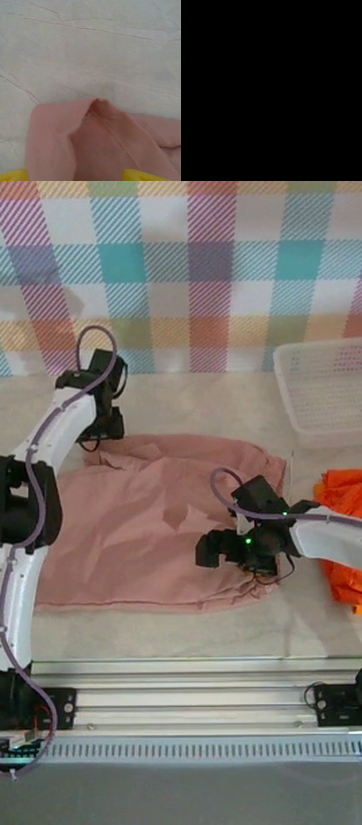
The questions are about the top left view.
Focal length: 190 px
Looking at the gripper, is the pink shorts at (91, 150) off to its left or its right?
Right.

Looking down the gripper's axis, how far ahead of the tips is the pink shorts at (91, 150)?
4.5 centimeters.

